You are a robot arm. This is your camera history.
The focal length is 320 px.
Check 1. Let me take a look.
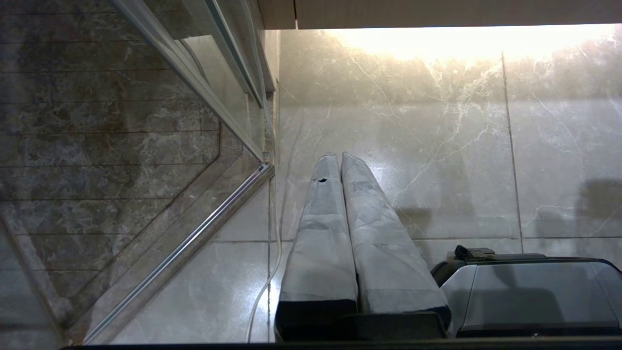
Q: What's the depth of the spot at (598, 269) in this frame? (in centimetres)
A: 47.5
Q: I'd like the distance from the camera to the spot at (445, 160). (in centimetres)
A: 74.3
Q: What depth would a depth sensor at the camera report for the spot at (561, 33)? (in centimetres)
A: 68.8
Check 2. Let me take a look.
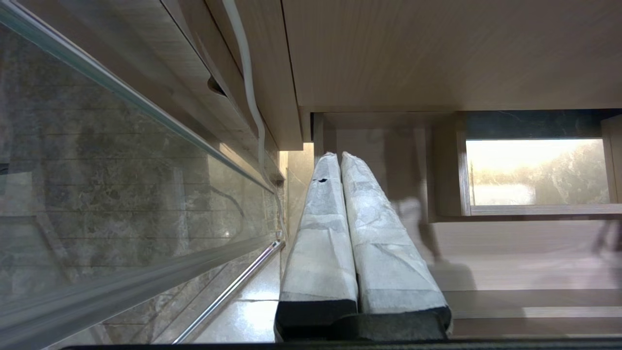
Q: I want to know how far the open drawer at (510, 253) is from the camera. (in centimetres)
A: 66.8
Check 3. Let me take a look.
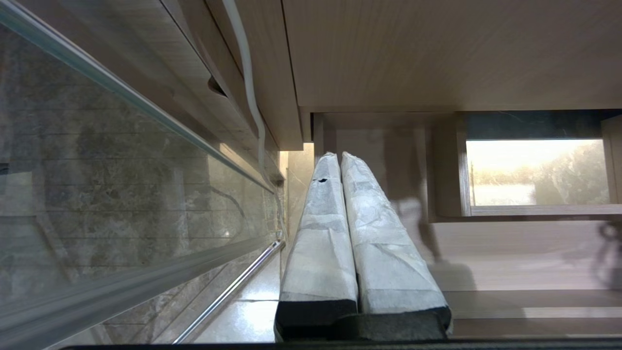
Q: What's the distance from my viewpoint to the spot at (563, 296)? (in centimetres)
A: 61.2
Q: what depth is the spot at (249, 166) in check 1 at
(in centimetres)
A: 72.1
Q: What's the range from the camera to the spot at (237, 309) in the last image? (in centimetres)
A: 89.3
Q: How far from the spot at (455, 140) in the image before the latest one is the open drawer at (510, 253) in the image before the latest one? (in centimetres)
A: 29.1
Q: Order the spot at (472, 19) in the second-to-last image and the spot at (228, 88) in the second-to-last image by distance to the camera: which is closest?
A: spot at (472, 19) in the second-to-last image
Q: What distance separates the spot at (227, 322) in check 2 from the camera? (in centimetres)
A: 88.8
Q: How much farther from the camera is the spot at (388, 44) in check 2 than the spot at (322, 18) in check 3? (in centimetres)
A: 4.0
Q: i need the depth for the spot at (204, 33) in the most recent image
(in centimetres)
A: 23.3
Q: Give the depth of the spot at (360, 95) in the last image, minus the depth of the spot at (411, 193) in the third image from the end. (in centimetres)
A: -31.2
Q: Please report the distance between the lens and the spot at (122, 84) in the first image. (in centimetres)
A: 75.6
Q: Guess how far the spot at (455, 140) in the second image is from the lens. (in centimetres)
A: 57.9
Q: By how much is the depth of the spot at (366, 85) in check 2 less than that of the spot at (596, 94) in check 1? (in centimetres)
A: 37.0
